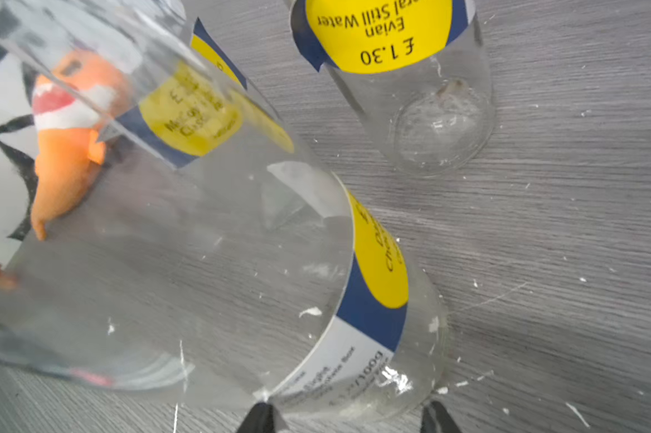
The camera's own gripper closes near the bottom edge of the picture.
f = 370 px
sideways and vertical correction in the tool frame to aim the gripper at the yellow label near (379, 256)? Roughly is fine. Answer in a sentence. The sideways and vertical offset from the gripper's axis to the yellow label near (379, 256) is 1 cm to the right and 3 cm up.
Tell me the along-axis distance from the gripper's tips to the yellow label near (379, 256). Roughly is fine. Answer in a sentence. The approach-axis offset between the TCP and the yellow label near (379, 256) is 3 cm.
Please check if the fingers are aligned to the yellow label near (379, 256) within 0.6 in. nope
